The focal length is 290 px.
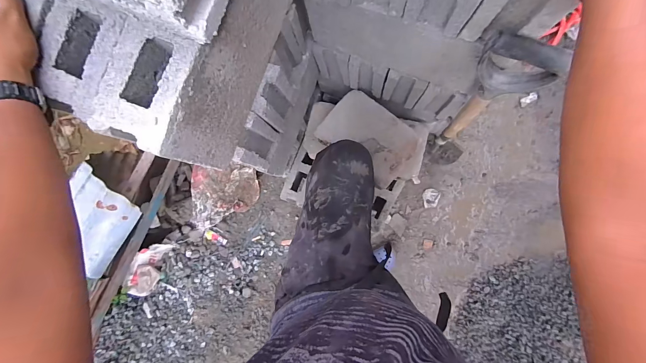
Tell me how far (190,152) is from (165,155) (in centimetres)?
4.8

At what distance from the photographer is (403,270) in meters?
1.407

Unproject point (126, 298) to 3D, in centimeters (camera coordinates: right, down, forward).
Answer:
(-92.7, 54.9, 136.9)

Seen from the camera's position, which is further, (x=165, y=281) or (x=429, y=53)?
(x=165, y=281)

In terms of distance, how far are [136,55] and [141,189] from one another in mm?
1008

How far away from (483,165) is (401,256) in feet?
1.949

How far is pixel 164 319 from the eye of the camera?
4.440 feet

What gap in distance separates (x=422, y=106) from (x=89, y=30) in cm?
73.7

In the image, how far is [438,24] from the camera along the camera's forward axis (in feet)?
1.609

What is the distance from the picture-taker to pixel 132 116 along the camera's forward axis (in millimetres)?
338

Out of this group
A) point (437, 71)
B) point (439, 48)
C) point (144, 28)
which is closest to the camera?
point (144, 28)

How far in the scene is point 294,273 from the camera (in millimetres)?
542

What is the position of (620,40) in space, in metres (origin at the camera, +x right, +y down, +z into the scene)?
(0.250, -0.118, 0.244)

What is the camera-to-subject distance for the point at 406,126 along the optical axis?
2.838 ft

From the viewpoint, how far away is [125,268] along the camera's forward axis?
1268 mm

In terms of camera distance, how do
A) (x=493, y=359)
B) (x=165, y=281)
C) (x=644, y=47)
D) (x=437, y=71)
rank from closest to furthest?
1. (x=644, y=47)
2. (x=437, y=71)
3. (x=493, y=359)
4. (x=165, y=281)

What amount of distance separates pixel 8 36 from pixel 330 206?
495 millimetres

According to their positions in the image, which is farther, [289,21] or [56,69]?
[289,21]

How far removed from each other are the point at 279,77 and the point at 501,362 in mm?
1426

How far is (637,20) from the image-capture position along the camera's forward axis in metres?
0.241

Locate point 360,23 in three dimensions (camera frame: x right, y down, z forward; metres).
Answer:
(0.072, -0.306, 0.563)

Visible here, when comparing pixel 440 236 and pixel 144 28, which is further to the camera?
pixel 440 236

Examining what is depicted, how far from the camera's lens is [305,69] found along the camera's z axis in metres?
0.738
